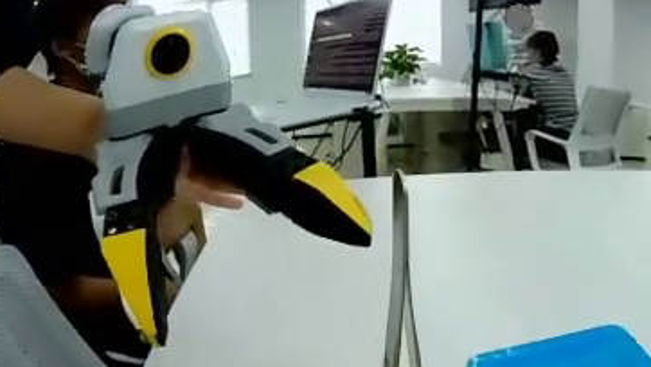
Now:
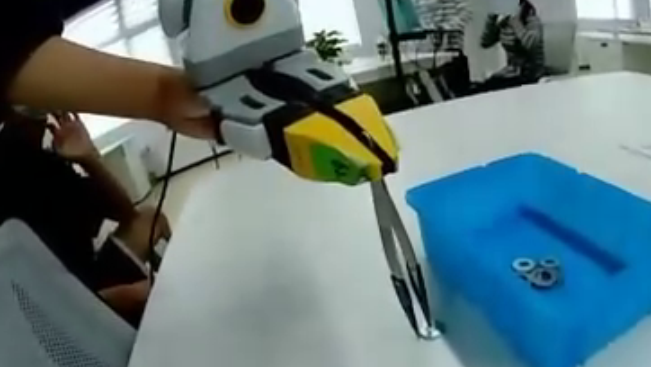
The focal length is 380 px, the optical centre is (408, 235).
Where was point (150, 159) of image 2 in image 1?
hidden
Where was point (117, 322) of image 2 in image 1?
out of view
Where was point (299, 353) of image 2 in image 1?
out of view
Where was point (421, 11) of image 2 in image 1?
[508, 51]
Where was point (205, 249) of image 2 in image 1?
[224, 307]
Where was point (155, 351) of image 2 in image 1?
out of view
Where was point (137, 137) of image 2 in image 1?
hidden
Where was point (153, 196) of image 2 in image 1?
hidden
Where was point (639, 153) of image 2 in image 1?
out of view
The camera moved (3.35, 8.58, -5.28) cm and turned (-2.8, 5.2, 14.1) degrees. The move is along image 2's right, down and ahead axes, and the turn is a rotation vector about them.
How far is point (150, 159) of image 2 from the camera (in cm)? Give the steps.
Match in image 1: hidden, so can't triangulate
Depth ≈ 372.7 cm
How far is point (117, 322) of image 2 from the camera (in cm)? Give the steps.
Match in image 1: out of view, so can't triangulate
Depth ≈ 25.5 cm
